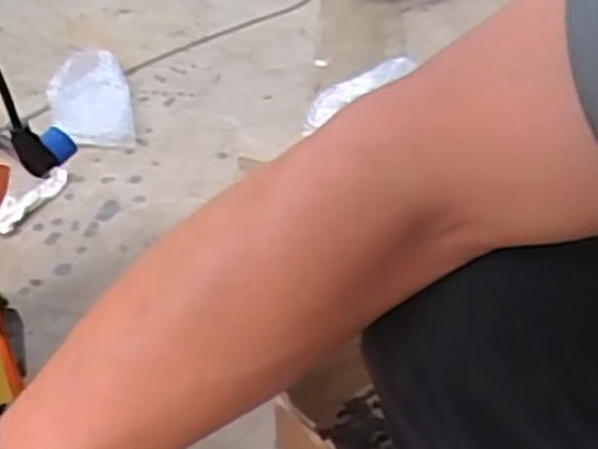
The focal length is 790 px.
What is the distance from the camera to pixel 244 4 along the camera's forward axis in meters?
1.496

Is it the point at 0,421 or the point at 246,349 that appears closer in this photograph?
the point at 246,349

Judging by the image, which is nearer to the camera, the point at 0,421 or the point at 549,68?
the point at 549,68

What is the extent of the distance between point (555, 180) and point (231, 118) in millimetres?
1030

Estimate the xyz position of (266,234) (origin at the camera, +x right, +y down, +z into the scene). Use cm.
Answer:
(-1.1, 0.3, 27.6)

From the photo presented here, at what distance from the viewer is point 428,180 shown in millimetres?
261

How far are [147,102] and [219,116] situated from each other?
0.394 ft

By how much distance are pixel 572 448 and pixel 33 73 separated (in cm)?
127.7

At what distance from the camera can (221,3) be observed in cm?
151.4

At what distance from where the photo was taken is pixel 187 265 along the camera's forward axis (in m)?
0.291

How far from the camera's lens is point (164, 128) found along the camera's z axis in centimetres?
123.3

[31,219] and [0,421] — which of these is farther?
[31,219]

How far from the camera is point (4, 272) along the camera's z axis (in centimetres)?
102.6

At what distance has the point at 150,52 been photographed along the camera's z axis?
1390 millimetres

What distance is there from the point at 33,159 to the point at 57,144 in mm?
23

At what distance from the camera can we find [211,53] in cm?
136.9

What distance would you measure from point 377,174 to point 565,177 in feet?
0.203

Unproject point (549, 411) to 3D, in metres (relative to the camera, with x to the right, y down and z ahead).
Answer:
(0.096, 0.072, 0.299)

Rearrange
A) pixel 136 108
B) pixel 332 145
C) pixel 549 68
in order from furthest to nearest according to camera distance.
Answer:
pixel 136 108 > pixel 332 145 > pixel 549 68

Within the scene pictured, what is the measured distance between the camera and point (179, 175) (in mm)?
1140

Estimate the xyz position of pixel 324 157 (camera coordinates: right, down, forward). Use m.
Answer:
(0.009, -0.023, 0.276)

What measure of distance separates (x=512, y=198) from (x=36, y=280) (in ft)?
2.823

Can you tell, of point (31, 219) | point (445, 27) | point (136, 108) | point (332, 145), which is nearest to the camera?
point (332, 145)
